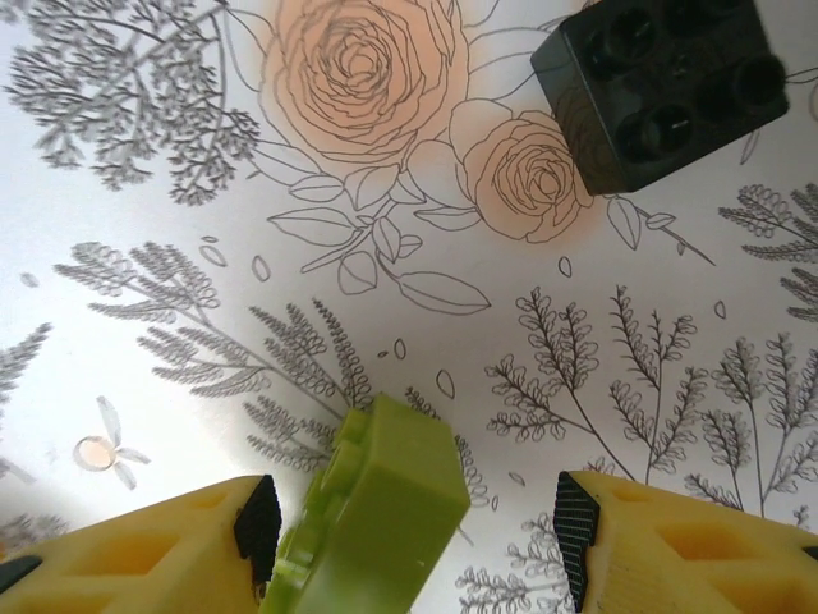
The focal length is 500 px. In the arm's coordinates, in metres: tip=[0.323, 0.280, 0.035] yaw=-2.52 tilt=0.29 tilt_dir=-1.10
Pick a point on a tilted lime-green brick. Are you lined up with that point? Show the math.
Tilted lime-green brick: at (377, 518)
Going straight down, the gripper lands at: (419, 496)
Error right in the image ≈ -0.008 m
Error up in the image ≈ 0.001 m
Image right, in the arm's axes = (cos(yaw), sin(yaw)) = (cos(-2.52), sin(-2.52)) = (-0.813, -0.582)
Image up, in the arm's axes = (-sin(yaw), cos(yaw)) = (0.582, -0.813)
Move = error right × image right + error up × image up = -0.008 × (-0.813, -0.582) + 0.001 × (0.582, -0.813) = (0.007, 0.004) m
Goal = tip + move = (0.323, 0.280) + (0.007, 0.004) = (0.330, 0.284) m
Length of the move = √(0.007² + 0.004²) = 0.008 m
Lined up (within 0.02 m)? 0.008 < 0.02, so yes
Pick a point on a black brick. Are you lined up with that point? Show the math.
Black brick: at (658, 83)
Going straight down, the gripper lands at: (419, 496)
Error right in the image ≈ 0.042 m
Error up in the image ≈ 0.074 m
Image right, in the arm's axes = (cos(yaw), sin(yaw)) = (cos(-2.52), sin(-2.52)) = (-0.813, -0.582)
Image up, in the arm's axes = (-sin(yaw), cos(yaw)) = (0.582, -0.813)
Move = error right × image right + error up × image up = 0.042 × (-0.813, -0.582) + 0.074 × (0.582, -0.813) = (0.009, -0.085) m
Goal = tip + move = (0.323, 0.280) + (0.009, -0.085) = (0.332, 0.195) m
Length of the move = √(0.009² + (-0.085)²) = 0.085 m
Lined up (within 0.02 m)? 0.085 ≥ 0.02, so no
